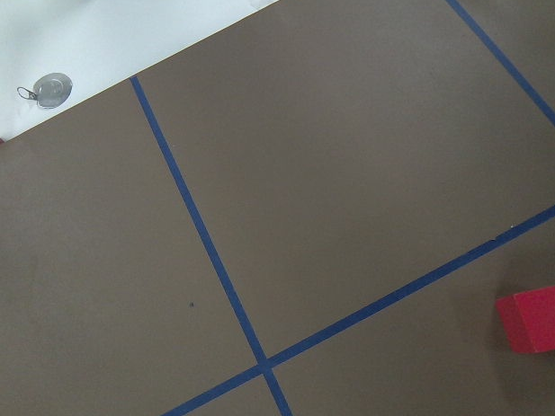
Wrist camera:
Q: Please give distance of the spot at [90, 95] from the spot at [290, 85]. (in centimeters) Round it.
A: 30
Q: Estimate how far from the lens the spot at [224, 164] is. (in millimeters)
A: 496
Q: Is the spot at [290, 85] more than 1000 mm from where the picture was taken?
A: No
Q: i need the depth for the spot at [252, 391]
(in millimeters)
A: 419
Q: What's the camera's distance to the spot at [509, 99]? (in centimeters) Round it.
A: 48
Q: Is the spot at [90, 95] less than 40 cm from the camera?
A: No
